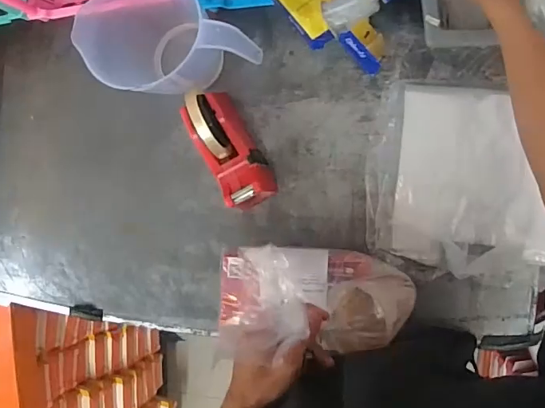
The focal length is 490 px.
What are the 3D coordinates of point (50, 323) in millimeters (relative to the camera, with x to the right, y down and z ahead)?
(-466, 272, 959)

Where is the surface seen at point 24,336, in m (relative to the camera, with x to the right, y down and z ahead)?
(-0.462, 0.271, 0.830)

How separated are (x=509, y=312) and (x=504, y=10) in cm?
41.6

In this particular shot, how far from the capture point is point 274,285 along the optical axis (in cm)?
44.2

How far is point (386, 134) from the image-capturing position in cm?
64.1

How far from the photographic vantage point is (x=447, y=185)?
62.6cm

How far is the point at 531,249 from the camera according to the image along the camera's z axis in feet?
1.979

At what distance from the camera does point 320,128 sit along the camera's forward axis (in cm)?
67.1

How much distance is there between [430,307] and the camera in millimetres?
671

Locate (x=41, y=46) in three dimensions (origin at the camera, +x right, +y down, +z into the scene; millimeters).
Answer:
(-399, -264, 748)

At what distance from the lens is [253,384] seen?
0.448 m

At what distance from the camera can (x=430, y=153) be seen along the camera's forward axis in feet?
2.056

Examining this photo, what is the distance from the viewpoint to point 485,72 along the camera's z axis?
0.623m
